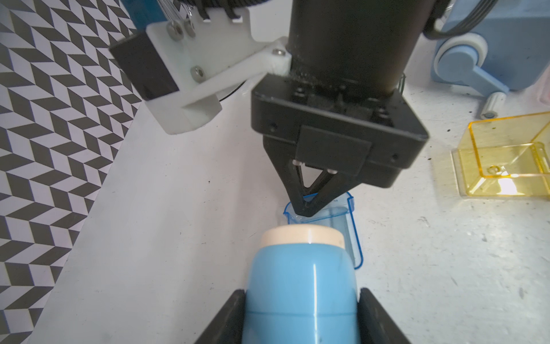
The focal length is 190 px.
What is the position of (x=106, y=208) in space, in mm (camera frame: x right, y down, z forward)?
(-290, 37, 302)

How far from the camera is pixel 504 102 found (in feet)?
0.531

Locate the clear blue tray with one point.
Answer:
[351, 235]

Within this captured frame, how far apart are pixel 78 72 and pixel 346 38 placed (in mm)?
465

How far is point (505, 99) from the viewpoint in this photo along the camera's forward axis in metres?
0.160

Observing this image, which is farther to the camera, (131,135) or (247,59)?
(131,135)

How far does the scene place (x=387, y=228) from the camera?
15.6 cm

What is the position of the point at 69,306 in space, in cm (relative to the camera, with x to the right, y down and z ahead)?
(-28.2, 14.5, 24.5)

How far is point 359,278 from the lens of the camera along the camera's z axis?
14.9 cm

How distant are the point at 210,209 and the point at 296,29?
19.6 centimetres

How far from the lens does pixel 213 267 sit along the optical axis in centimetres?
19.4

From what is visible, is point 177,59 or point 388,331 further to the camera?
point 177,59

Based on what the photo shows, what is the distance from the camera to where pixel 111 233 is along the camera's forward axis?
0.273 m

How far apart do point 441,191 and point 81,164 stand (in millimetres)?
484

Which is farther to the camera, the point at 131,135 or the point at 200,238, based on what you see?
the point at 131,135

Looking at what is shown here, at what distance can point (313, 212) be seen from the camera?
0.146 meters

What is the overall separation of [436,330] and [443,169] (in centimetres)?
11.1

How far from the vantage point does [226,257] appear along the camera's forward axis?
193 millimetres
